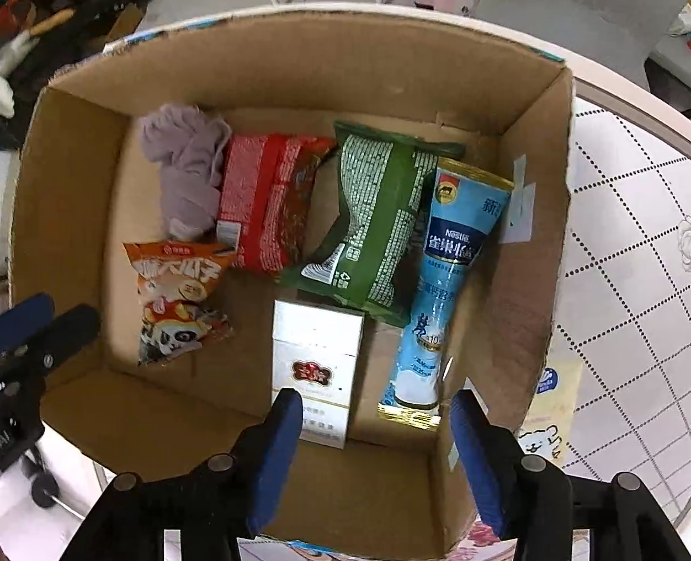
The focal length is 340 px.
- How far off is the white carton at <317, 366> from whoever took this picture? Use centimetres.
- It's 22.1 centimetres away.
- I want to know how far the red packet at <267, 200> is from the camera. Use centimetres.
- 21.1 centimetres.
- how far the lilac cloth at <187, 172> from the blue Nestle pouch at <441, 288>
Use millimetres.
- Around 180 millimetres.
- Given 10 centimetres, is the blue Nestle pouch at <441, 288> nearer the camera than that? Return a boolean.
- false
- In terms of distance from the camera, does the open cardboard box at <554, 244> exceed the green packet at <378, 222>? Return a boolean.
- false
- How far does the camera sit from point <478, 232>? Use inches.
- About 7.1 inches from the camera.
